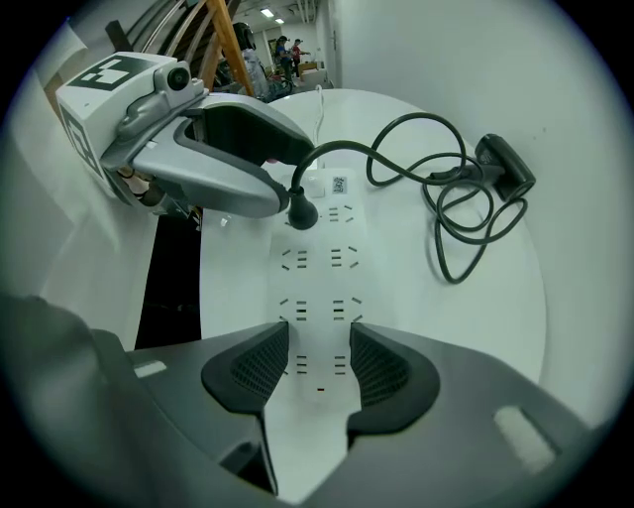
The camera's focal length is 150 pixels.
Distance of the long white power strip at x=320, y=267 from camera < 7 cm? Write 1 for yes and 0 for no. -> 0
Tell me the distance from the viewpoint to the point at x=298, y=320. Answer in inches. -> About 4 in.
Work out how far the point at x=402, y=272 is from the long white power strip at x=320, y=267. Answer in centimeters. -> The distance is about 9 cm.
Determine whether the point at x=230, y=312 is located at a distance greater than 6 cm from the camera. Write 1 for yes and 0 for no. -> 1
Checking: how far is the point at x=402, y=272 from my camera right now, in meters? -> 0.14 m or so.
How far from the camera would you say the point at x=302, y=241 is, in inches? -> Somewhere near 5 in.
